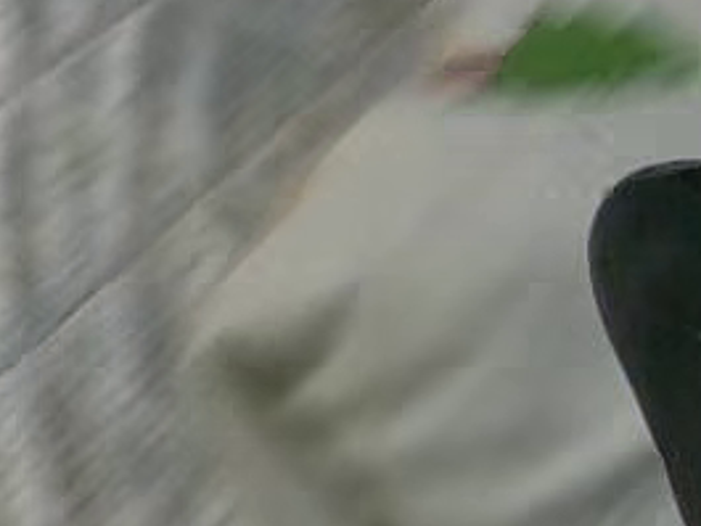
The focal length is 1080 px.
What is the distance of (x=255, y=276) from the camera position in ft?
0.75

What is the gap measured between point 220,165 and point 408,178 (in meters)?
0.17

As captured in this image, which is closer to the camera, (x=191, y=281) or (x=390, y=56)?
(x=191, y=281)

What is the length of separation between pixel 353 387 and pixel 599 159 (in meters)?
0.07

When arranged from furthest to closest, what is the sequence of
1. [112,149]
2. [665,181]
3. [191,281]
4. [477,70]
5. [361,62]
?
[361,62]
[112,149]
[191,281]
[477,70]
[665,181]

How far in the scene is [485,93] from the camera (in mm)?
234

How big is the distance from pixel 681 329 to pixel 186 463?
0.739 feet

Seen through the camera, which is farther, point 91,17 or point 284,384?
point 91,17

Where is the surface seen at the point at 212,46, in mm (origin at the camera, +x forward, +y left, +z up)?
(439, 57, 90)

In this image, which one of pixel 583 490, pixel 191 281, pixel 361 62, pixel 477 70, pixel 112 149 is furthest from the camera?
pixel 361 62

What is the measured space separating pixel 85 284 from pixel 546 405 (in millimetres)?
182

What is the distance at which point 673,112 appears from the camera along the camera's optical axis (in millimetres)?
217

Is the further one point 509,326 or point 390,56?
point 390,56

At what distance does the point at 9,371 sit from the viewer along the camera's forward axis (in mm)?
317

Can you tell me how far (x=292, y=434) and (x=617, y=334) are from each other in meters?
0.14

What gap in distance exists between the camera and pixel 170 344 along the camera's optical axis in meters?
0.33

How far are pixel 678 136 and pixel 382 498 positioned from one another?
0.09m

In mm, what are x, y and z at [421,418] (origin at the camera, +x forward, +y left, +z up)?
(217, -13, -30)

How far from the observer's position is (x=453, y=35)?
261 mm

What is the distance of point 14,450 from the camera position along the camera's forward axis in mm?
299

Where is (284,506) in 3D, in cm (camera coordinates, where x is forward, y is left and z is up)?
(24.6, 1.5, -5.4)

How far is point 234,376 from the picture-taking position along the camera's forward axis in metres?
0.23

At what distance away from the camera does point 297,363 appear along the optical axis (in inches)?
8.86
